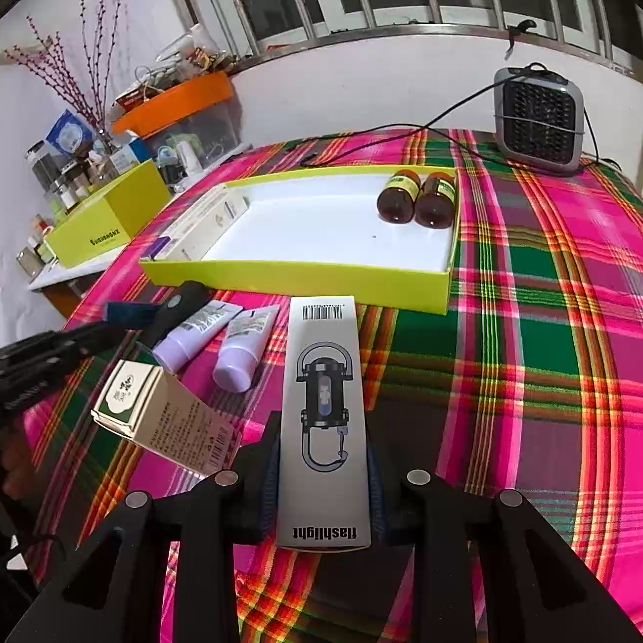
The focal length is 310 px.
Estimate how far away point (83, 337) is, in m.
0.165
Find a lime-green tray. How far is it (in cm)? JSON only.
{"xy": [304, 282], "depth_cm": 19.5}
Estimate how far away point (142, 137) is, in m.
0.490
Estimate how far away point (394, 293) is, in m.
0.173
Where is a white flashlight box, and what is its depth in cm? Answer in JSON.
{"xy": [324, 346], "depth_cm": 12.4}
